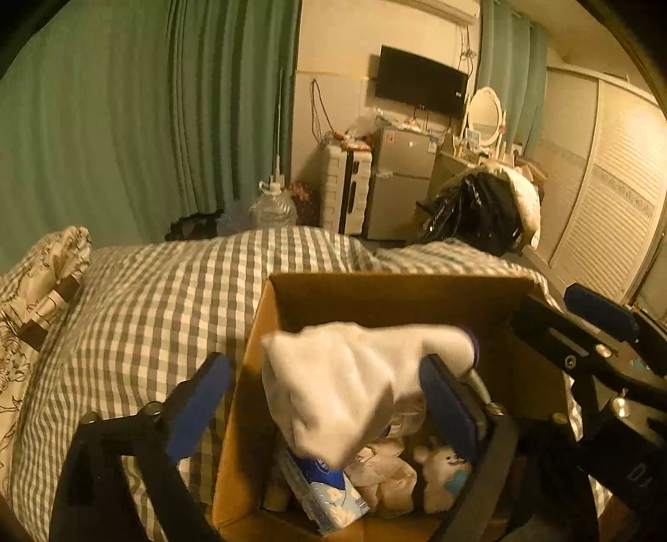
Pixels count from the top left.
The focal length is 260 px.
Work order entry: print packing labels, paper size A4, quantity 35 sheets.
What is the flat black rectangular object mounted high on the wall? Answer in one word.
Television
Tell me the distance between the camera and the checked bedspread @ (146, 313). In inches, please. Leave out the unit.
8.2
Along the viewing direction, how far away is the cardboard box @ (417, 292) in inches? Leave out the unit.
7.1
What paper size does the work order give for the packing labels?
The work order gives the paper size as A4.
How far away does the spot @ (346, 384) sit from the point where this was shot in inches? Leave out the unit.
4.5
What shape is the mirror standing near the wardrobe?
Oval
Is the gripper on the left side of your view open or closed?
It is open
